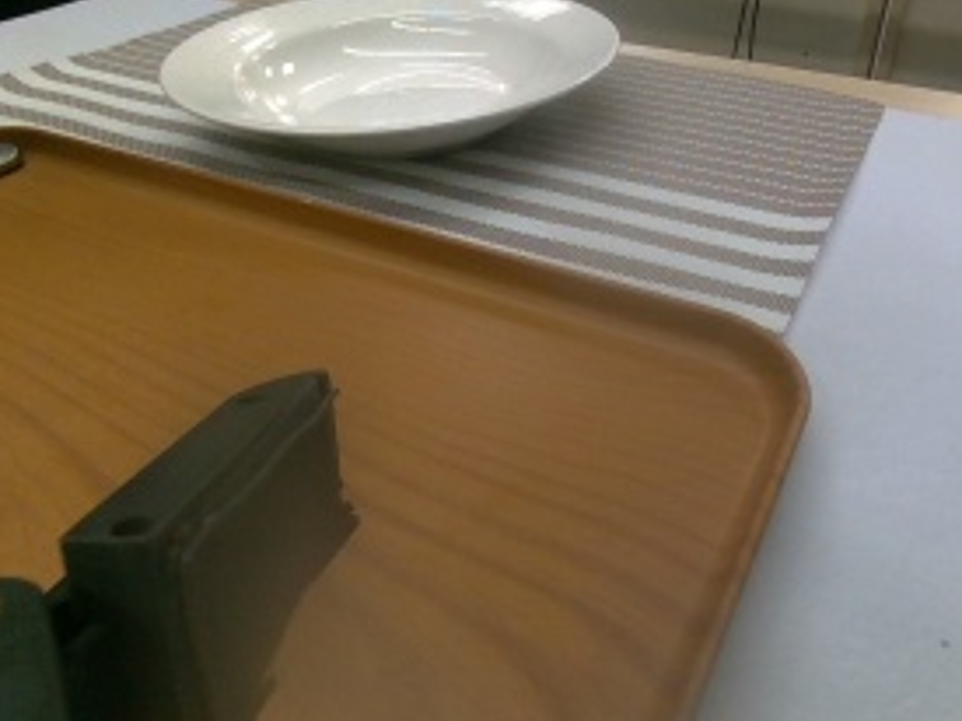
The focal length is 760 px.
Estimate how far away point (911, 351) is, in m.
0.233
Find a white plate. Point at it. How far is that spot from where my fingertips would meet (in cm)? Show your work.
Where the fingertips would meet: at (646, 400), depth ≈ 11.2 cm
White plate: at (390, 68), depth ≈ 40.6 cm
Forward = object depth - fingertip depth = 40.6 - 11.2 = 29.4 cm
Right of the fingertips ≈ -11.4 cm
Down from the fingertips ≈ -16.1 cm
Total distance = sqrt(forward^2 + right^2 + down^2) = sqrt(29.4^2 + (-11.4)^2 + (-16.1)^2) = 35.4 cm
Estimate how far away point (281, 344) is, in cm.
23.0
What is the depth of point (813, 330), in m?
0.241
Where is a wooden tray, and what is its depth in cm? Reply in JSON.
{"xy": [568, 411], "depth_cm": 20.8}
